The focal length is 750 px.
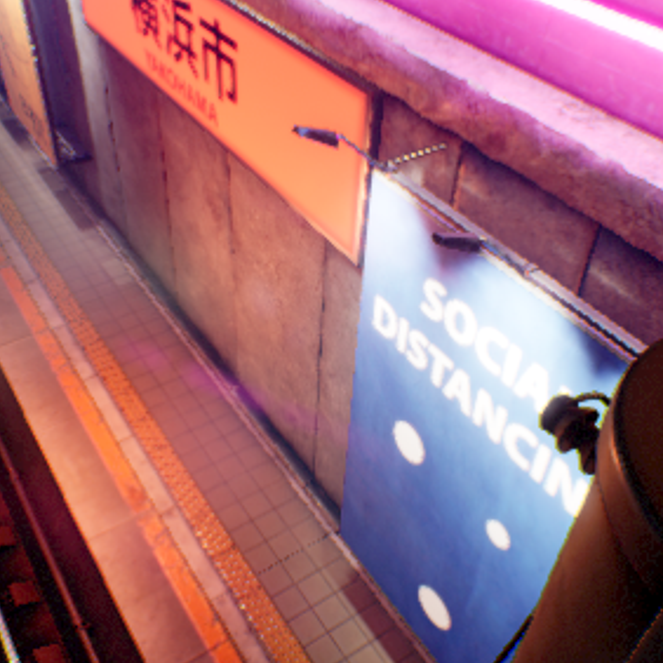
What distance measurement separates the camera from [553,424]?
196 cm

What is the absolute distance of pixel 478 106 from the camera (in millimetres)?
4674

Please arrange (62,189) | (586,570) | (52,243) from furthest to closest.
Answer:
(62,189) → (52,243) → (586,570)

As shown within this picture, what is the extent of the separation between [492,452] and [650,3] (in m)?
2.85

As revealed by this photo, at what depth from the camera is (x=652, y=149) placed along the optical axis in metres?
4.11

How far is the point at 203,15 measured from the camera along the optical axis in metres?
7.49

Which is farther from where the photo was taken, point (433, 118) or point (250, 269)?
point (250, 269)

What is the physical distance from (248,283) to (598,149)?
5891mm

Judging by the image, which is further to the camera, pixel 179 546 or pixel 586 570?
pixel 179 546

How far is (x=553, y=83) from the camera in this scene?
4.79 m

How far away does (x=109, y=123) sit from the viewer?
39.0ft

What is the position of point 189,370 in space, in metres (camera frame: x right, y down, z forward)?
(-2.18, 0.57, 11.48)

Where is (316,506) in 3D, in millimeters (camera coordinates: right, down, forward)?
(-205, 2233, 9733)

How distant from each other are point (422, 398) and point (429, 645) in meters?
2.80

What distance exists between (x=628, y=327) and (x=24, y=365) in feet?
31.0

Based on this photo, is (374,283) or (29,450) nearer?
(374,283)

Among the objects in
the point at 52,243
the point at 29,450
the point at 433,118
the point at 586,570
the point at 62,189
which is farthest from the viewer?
the point at 62,189

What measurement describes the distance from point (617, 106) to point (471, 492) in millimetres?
2771

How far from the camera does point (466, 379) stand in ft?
16.5

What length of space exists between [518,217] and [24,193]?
41.2 feet

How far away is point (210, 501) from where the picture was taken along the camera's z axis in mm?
9744

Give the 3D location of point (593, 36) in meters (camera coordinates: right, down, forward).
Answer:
(1.54, -1.75, 4.42)

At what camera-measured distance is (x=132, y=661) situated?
350 inches
